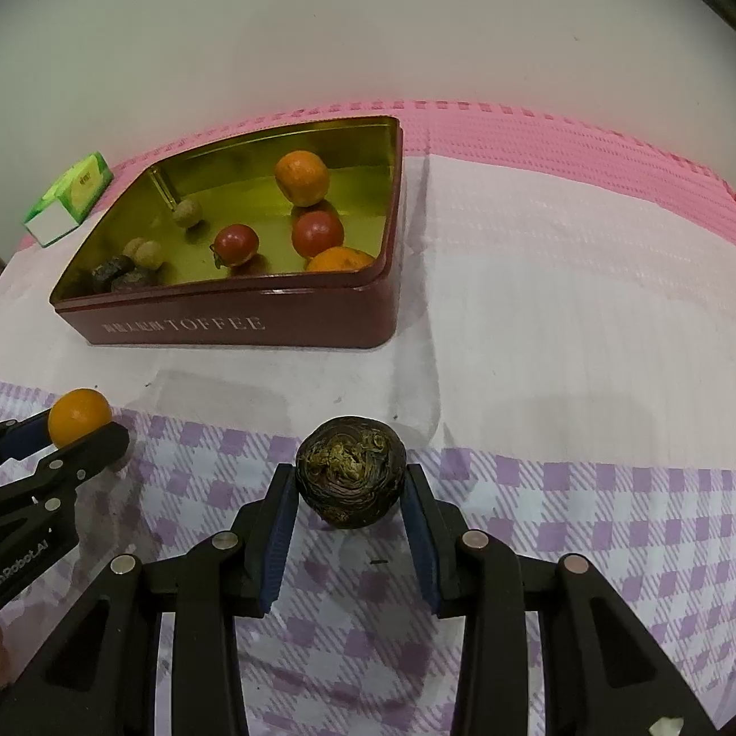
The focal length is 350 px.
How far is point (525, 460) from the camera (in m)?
0.135
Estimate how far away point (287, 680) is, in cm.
10.8
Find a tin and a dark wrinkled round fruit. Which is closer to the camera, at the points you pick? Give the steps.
Tin: pixel (249, 326), depth ≈ 16.7 cm
Dark wrinkled round fruit: pixel (350, 480), depth ≈ 10.7 cm
Compare the depths: 10.7 < 16.7
Closer to the camera: dark wrinkled round fruit
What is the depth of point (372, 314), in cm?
15.0
